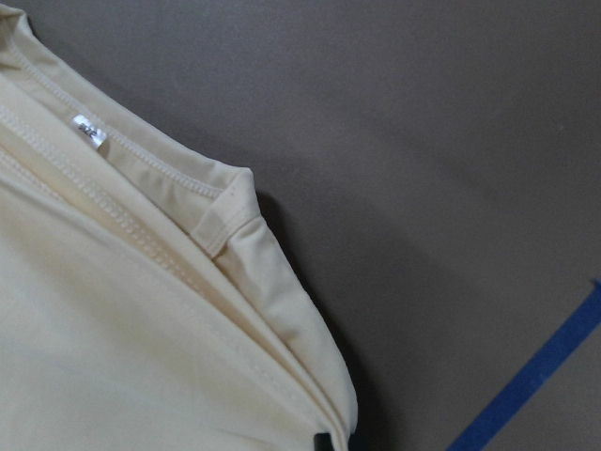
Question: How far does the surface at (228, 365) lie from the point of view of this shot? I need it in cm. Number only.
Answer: 17.7

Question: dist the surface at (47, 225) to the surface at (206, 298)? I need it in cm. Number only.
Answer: 8.5

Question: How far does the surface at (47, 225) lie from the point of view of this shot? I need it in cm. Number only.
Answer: 20.1

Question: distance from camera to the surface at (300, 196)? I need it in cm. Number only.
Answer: 19.9

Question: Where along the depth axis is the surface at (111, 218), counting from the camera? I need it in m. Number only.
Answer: 0.197

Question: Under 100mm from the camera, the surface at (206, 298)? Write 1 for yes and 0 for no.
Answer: 0

